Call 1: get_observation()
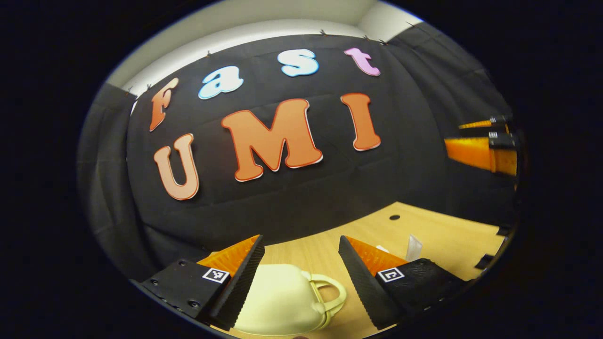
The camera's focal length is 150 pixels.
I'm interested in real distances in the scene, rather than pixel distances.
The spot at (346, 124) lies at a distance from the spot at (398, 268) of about 676 mm.
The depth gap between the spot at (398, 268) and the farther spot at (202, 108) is 479 mm.
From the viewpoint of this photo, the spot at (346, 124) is 638 mm away.
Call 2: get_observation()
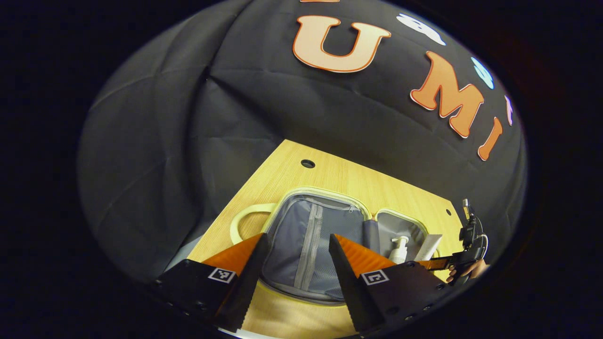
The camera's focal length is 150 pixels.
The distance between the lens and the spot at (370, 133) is 547 mm.
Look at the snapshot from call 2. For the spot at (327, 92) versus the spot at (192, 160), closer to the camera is the spot at (327, 92).
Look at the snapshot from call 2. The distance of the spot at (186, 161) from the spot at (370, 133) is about 841 mm.
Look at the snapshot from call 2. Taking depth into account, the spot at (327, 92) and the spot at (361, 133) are 226 mm apart.
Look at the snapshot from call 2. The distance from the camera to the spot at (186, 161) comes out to 569 mm.
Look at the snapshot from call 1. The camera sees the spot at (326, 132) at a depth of 636 mm.
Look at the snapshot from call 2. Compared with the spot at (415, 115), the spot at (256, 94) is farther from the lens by 102 mm.
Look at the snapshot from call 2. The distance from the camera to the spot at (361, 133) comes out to 557 mm.
